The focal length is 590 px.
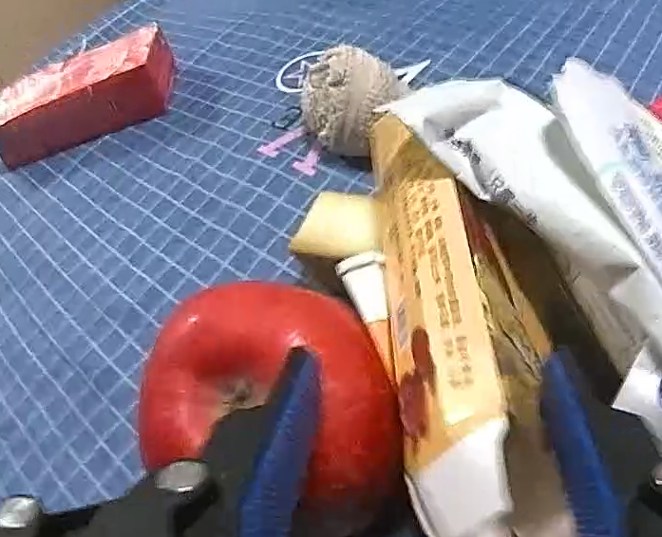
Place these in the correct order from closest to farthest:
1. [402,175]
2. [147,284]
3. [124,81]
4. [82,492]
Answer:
[402,175] < [82,492] < [147,284] < [124,81]

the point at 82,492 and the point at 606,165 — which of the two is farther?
the point at 82,492

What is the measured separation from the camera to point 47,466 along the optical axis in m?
0.197

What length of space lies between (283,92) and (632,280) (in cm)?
24.3

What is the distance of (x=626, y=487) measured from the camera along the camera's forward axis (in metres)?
0.072

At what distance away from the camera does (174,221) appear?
262 mm

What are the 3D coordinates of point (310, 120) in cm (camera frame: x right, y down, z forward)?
(-1.0, -6.6, 25.8)

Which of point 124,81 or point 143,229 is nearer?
point 143,229

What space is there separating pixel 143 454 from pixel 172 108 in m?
0.242

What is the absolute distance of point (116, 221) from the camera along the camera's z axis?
274 mm

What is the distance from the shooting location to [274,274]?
8.89 inches

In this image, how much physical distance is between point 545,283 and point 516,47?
21.8 centimetres

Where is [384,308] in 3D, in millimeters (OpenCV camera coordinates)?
(13, 10, 142)

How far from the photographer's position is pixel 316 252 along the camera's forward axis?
0.196 meters

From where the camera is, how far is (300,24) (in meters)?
0.359

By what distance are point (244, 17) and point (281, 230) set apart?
0.741 feet

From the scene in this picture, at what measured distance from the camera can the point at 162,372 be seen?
138 mm

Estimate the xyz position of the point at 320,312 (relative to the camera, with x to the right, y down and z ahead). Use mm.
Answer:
(-3, 10, 137)

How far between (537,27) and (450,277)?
24.6 cm

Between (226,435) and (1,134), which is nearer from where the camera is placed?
(226,435)

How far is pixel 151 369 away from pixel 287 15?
0.305 m

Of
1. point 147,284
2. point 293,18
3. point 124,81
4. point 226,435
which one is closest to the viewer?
point 226,435

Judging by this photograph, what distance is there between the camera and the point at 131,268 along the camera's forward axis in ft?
0.820
